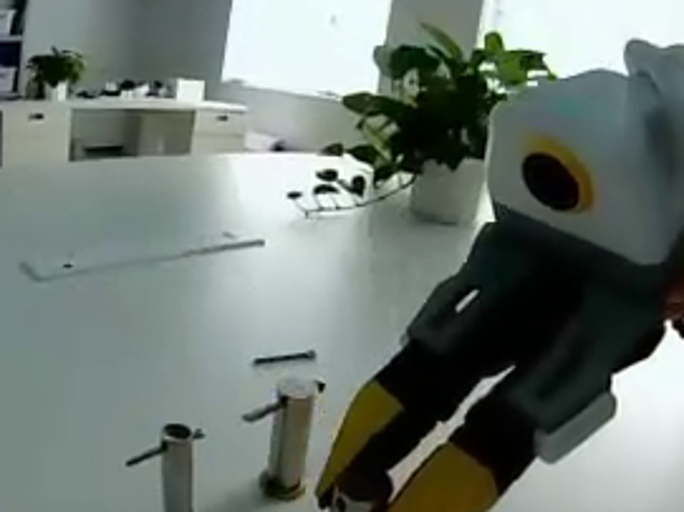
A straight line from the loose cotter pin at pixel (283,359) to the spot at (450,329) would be 0.226m long.
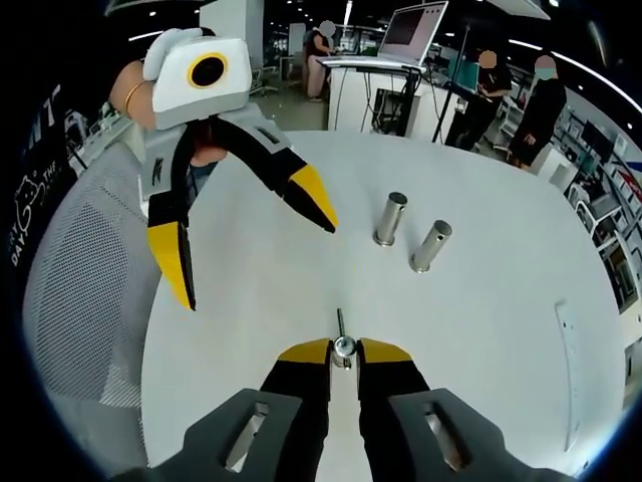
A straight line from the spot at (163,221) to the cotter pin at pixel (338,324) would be 0.162m long.
